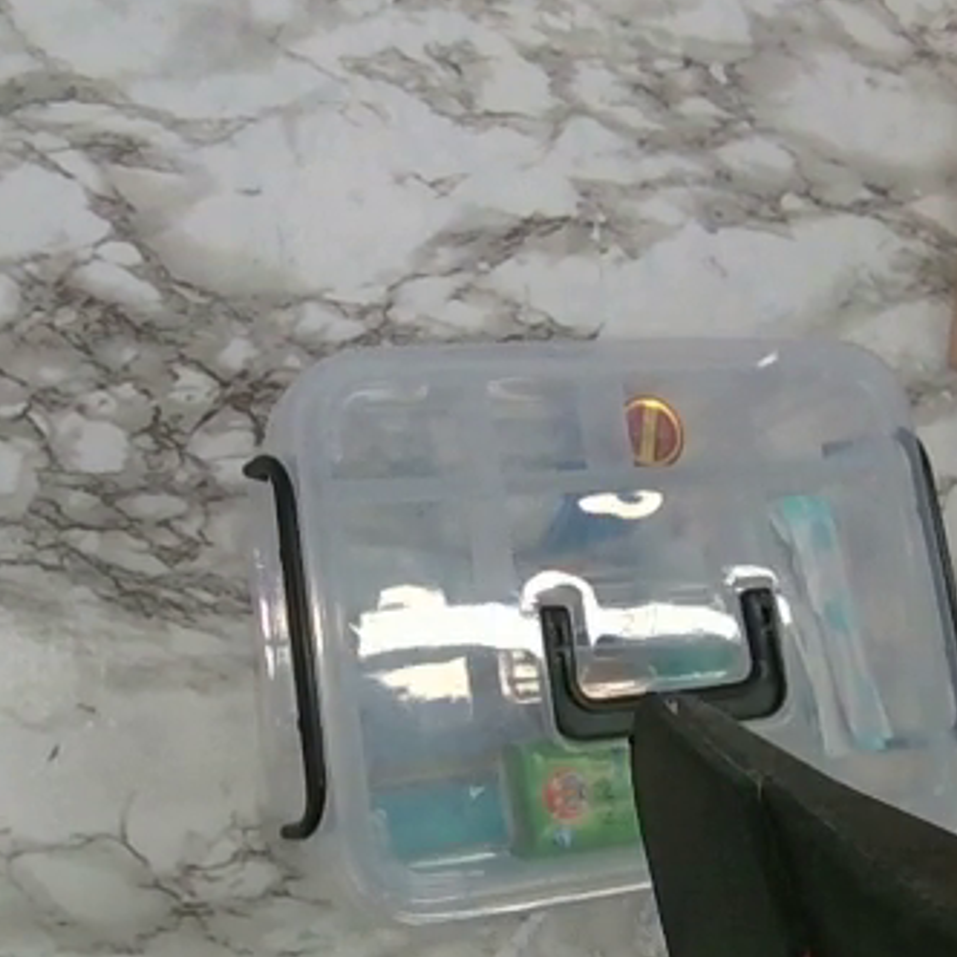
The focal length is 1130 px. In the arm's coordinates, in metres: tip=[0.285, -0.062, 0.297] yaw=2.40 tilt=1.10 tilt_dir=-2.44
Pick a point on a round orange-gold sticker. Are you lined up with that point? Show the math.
Round orange-gold sticker: at (655, 433)
Going straight down, the gripper lands at: (137, 787)
Error right in the image ≈ 0.148 m
Error up in the image ≈ 0.107 m
Image right, in the arm's axes = (cos(yaw), sin(yaw)) = (cos(2.40), sin(2.40)) = (-0.737, 0.675)
Image up, in the arm's axes = (-sin(yaw), cos(yaw)) = (-0.675, -0.737)
Move = error right × image right + error up × image up = 0.148 × (-0.737, 0.675) + 0.107 × (-0.675, -0.737) = (-0.181, 0.021) m
New position = tip + move = (0.285, -0.062) + (-0.181, 0.021) = (0.104, -0.041) m
Distance to move = √((-0.181)² + 0.021²) = 0.182 m
Lined up (within 0.02 m)? 0.182 ≥ 0.02, so no
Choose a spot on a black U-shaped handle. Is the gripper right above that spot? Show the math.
Black U-shaped handle: at (586, 722)
Going straight down, the gripper lands at: (137, 787)
Error right in the image ≈ 0.117 m
Error up in the image ≈ 0.015 m
Image right, in the arm's axes = (cos(yaw), sin(yaw)) = (cos(2.40), sin(2.40)) = (-0.737, 0.675)
Image up, in the arm's axes = (-sin(yaw), cos(yaw)) = (-0.675, -0.737)
Move = error right × image right + error up × image up = 0.117 × (-0.737, 0.675) + 0.015 × (-0.675, -0.737) = (-0.096, 0.068) m
New position = tip + move = (0.285, -0.062) + (-0.096, 0.068) = (0.189, 0.006) m
Distance to move = √((-0.096)² + 0.068²) = 0.118 m
Lined up (within 0.02 m)? 0.118 ≥ 0.02, so no
